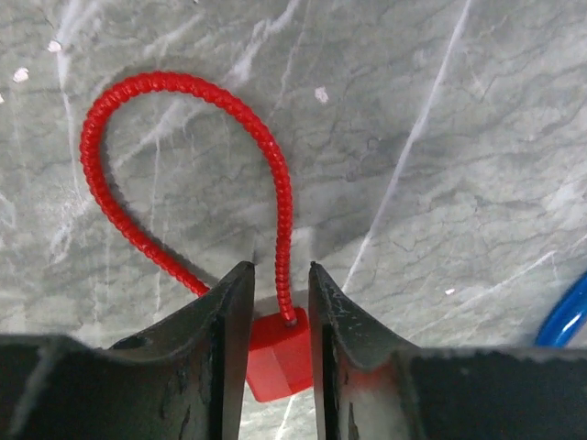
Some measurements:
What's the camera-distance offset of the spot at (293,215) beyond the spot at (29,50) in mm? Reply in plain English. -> I'd say 39 mm.
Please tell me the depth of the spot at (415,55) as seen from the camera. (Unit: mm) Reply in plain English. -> Roughly 116 mm from the viewpoint.
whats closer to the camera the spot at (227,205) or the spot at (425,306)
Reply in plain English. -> It looks like the spot at (227,205) is nearer.
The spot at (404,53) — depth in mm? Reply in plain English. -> About 115 mm.
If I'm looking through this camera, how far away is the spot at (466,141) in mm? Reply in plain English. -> It's 134 mm away.
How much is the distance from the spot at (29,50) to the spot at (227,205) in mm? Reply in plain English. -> Close to 71 mm.
